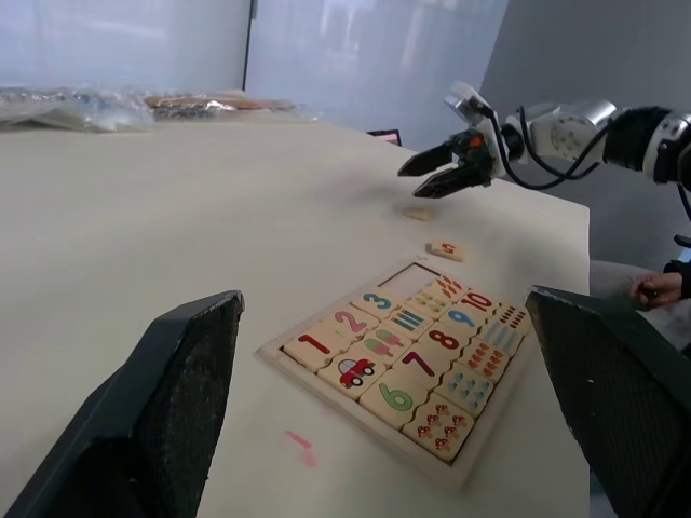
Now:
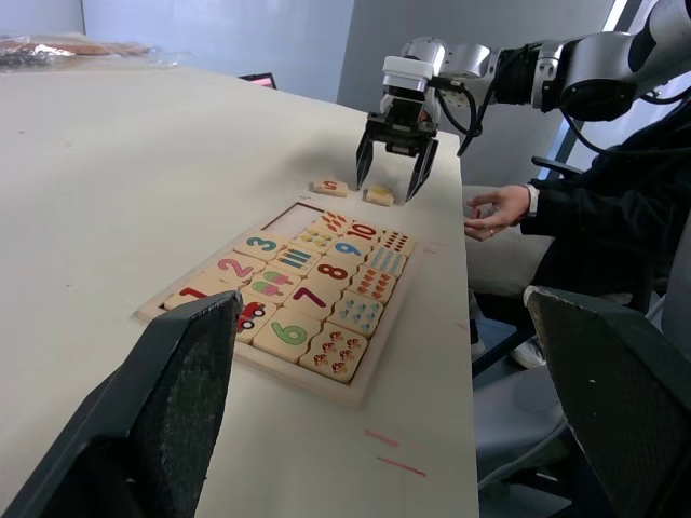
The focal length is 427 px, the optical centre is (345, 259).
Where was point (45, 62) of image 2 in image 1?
[213, 114]
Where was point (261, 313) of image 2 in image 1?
[371, 372]
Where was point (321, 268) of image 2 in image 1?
[432, 334]
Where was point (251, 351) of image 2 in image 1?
[356, 408]
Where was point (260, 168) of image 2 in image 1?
[382, 225]
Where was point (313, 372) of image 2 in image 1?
[416, 444]
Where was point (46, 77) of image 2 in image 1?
[210, 127]
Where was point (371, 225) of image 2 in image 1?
[487, 295]
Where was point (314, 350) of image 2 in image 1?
[419, 420]
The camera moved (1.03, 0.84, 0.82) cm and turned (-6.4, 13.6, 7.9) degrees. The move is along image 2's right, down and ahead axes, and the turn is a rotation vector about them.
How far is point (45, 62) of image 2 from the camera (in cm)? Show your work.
In image 1: (213, 114)
Lens distortion: small
Without the rotation = (213, 114) rotated by (6.4, -13.6, -7.9) degrees = (54, 68)
Parallax in x = 54 - 45 = 9 px, too small to triangulate
Depth by eye ~ 60.1 cm
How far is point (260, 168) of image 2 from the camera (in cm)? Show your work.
In image 1: (382, 225)
Lens distortion: small
Without the rotation = (382, 225) rotated by (6.4, -13.6, -7.9) degrees = (271, 178)
Parallax in x = 271 - 260 = 11 px
Pixels from centre = 271 - 345 = -74 px
Depth = (focal length * move right - pixels from centre * move ahead) / parallax = (427 * 1.03 - (-74) * 0.82) / 11 = (439.81 - (-60.68)) / 11 = 500.49 / 11 = 45.5 cm
